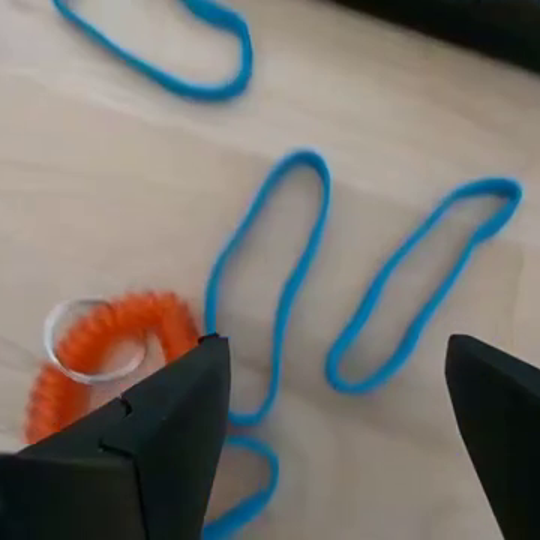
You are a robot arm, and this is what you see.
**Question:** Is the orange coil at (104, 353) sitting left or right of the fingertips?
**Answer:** Left

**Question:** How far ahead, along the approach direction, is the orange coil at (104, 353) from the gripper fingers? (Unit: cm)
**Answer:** 1.1 centimetres

